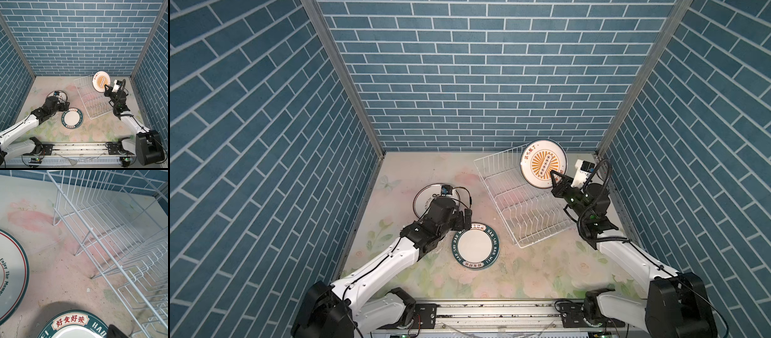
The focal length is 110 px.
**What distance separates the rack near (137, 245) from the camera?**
I'd estimate 0.466 meters.

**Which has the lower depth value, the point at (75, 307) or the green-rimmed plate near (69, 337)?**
The green-rimmed plate near (69, 337), by the look of it.

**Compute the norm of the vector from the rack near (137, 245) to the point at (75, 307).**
My estimate is 0.325 meters.

